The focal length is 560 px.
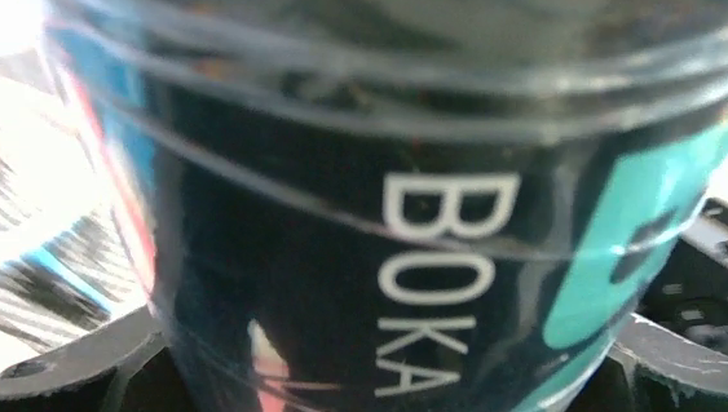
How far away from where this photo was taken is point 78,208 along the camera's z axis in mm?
429

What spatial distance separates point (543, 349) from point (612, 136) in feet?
0.093

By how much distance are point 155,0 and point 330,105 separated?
0.61 inches

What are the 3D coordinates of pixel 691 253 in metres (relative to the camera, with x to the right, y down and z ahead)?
(0.120, 0.018, 0.198)

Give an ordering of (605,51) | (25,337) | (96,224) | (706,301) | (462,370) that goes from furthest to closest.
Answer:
1. (96,224)
2. (25,337)
3. (706,301)
4. (462,370)
5. (605,51)

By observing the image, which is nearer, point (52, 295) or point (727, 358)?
point (727, 358)

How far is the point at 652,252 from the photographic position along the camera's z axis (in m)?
0.060

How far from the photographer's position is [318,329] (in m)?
0.060

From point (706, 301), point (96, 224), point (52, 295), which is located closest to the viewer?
point (706, 301)

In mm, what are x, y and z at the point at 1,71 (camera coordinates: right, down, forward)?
(-353, -132, 556)

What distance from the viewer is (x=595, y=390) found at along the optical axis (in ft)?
0.295

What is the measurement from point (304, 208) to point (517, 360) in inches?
1.26

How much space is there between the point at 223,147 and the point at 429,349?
0.100 feet

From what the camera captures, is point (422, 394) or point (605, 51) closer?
point (605, 51)

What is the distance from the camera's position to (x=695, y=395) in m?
0.062

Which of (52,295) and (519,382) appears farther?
(52,295)

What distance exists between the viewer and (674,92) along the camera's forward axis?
46 millimetres

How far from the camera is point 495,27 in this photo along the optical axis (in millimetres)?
41

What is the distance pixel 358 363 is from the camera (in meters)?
0.062

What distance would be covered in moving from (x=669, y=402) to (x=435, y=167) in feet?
0.153

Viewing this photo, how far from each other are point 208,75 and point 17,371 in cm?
5.8

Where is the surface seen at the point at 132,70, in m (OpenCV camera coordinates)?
(-0.019, -0.011, 0.048)

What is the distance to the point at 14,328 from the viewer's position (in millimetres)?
370
